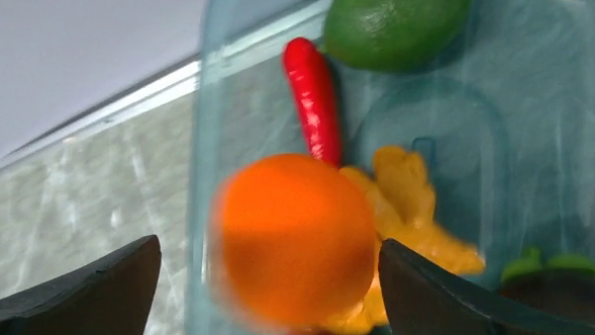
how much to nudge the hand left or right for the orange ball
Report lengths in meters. right 0.010
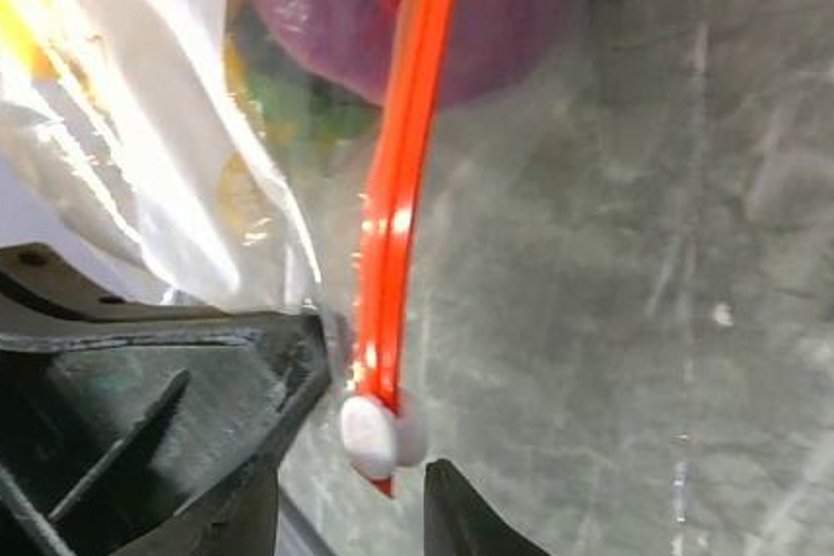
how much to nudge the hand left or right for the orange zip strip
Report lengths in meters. right 0.008
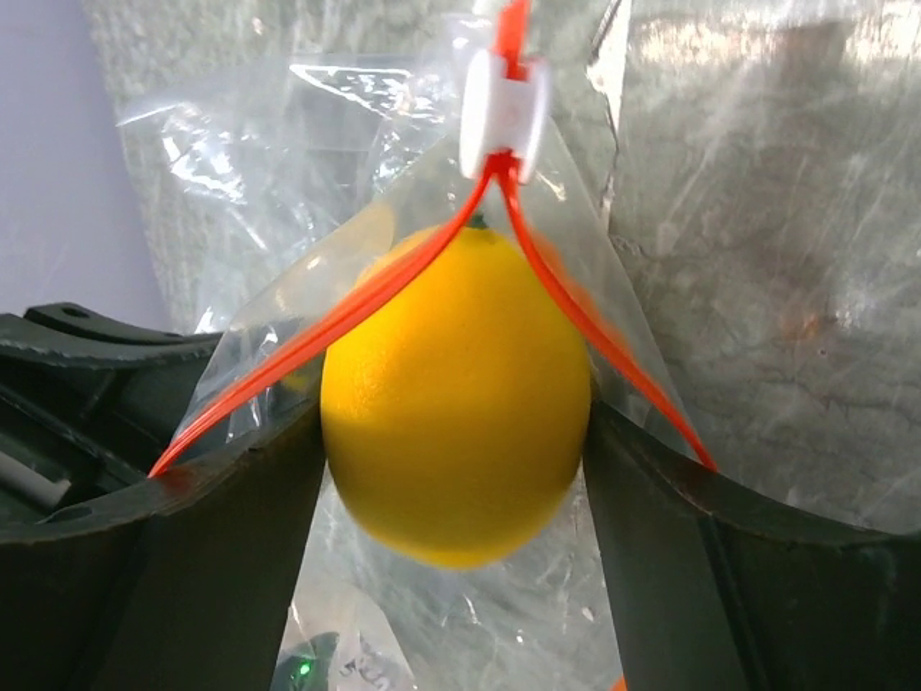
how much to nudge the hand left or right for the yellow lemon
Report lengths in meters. right 0.002
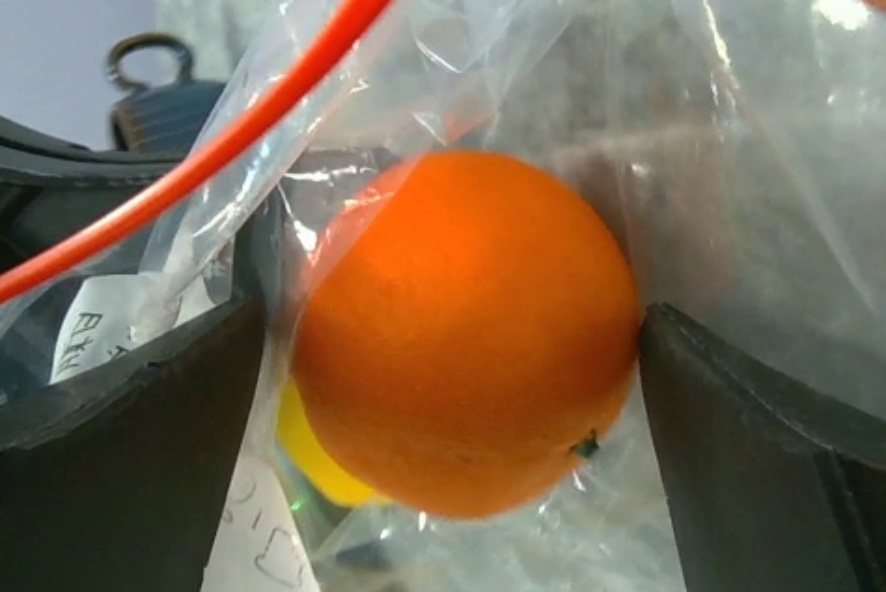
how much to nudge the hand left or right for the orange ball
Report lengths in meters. right 0.005
